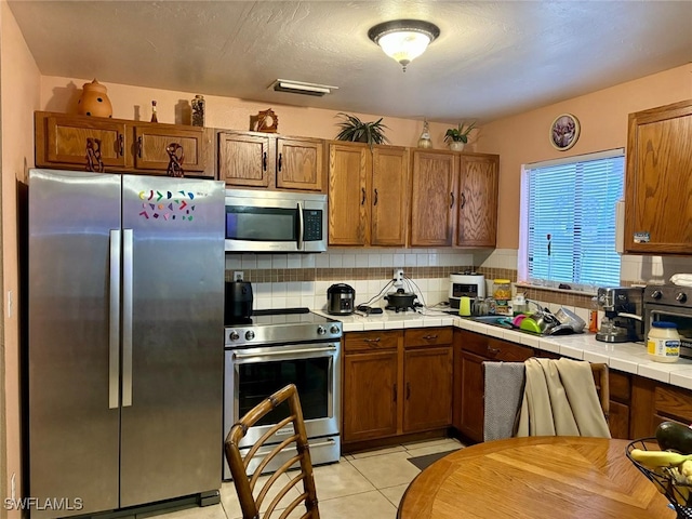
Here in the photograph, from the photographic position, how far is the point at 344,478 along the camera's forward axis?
316cm

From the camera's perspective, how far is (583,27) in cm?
236

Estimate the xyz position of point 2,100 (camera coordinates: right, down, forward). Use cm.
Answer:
(-140, -65, 209)

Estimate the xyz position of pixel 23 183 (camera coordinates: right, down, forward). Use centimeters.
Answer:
(-165, -39, 262)

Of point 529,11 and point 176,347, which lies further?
point 176,347

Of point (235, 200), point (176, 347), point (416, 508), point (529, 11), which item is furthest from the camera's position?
point (235, 200)

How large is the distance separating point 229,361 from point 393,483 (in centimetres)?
123

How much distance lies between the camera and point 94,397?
2588 millimetres

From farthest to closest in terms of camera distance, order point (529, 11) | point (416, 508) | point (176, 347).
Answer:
point (176, 347)
point (529, 11)
point (416, 508)

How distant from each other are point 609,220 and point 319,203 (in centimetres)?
194

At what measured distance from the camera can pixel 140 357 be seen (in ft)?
8.76

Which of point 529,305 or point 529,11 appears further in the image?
point 529,305

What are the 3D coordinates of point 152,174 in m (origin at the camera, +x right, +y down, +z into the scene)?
(-1.19, -0.52, 3.14)

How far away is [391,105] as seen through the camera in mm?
3826

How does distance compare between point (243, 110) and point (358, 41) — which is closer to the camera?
point (358, 41)

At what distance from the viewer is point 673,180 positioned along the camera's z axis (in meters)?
2.58

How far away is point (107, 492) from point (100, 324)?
88 cm

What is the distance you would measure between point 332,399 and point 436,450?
2.89 feet

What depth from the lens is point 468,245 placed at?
4121mm

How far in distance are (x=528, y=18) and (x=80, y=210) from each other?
2.30 metres

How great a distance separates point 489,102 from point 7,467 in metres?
3.53

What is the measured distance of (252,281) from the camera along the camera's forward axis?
3.73 m

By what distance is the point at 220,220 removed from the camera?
2852mm
